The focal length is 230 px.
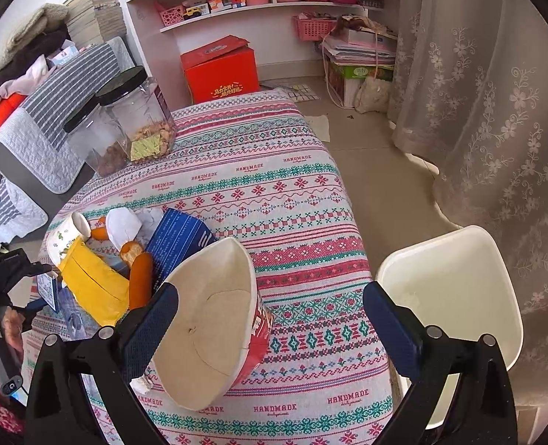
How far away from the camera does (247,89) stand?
76.3cm

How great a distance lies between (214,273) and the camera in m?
0.197

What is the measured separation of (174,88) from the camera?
2.571 ft

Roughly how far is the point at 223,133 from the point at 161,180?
0.451ft

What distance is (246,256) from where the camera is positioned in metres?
0.165

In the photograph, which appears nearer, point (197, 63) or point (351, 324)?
point (351, 324)

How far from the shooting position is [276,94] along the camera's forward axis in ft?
1.444

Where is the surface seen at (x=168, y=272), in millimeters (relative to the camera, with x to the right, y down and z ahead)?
(-106, 51, 210)

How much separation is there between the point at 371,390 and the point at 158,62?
1056mm

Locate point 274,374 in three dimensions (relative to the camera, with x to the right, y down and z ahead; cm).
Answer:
(0.1, 14.7, 18.5)

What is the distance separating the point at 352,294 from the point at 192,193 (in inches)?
9.80

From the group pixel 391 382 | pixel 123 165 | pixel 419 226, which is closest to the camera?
pixel 391 382

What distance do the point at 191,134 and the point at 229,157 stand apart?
12.0cm

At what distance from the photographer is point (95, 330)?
0.694 feet

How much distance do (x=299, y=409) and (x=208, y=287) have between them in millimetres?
152

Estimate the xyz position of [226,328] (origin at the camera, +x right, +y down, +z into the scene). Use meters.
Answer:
(-0.047, 0.106, 0.206)

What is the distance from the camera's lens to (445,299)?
28.6 centimetres

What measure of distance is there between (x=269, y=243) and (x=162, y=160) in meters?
0.257

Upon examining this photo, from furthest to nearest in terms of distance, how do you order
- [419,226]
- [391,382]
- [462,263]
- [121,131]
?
[419,226] → [121,131] → [462,263] → [391,382]

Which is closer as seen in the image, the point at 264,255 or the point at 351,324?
the point at 351,324

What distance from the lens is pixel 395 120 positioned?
0.690m

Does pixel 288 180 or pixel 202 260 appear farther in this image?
pixel 288 180

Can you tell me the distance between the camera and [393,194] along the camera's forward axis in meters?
0.593
